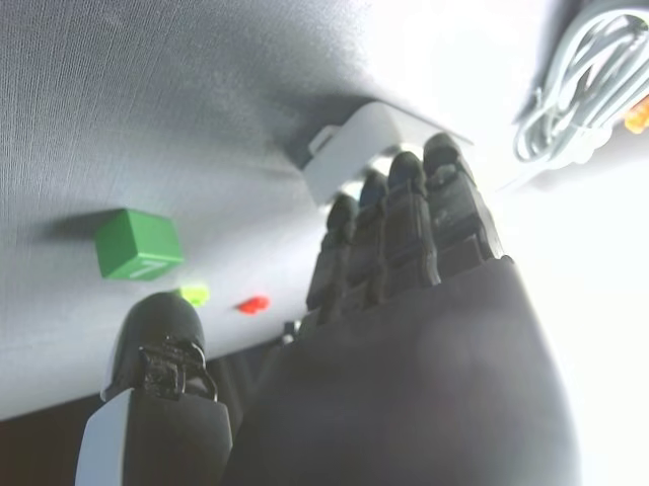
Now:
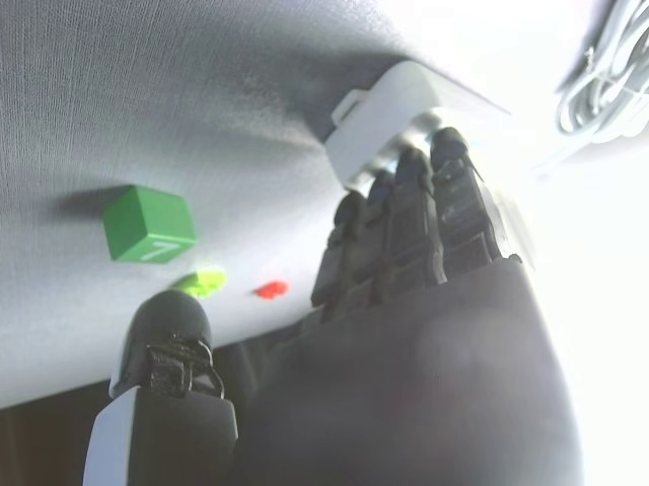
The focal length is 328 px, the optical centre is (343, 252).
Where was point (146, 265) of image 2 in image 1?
[134, 282]
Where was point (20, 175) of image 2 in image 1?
[21, 200]
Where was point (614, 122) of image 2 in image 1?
[563, 151]
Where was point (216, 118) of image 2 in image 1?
[204, 150]
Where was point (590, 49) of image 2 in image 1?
[538, 89]
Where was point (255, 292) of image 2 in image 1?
[237, 307]
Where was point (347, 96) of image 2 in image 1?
[322, 131]
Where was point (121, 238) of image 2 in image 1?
[111, 257]
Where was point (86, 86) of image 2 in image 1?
[89, 125]
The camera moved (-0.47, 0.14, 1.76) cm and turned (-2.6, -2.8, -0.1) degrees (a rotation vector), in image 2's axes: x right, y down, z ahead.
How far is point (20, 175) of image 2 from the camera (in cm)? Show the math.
Same point in image 1: (21, 200)
Lens distortion: too large to triangulate
Depth ≈ 12.7 cm
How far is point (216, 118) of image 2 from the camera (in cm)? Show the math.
Same point in image 1: (204, 150)
Lens distortion: small
With the camera's turn undone = (204, 150) rotated by (2.6, 2.8, 0.1) degrees = (221, 135)
Parallax in y = 135 − 118 = 17 px
Pixels from centre = 135 − 252 = -117 px
Depth = (focal length × move down − pixels from centre × move ahead) / parallax = (328 × 0.14 − (-117) × 1.76) / 17 = (45.92 − (-205.92)) / 17 = 251.84 / 17 = 14.8 cm
